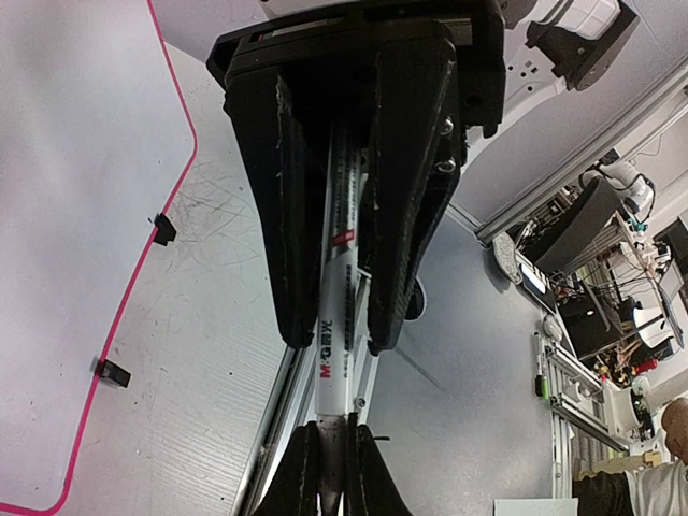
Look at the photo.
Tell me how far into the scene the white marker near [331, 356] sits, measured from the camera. 9.3 cm
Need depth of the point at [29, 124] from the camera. 16.9 cm
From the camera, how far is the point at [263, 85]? 9.7 cm
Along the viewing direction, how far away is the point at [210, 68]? 11.8 cm
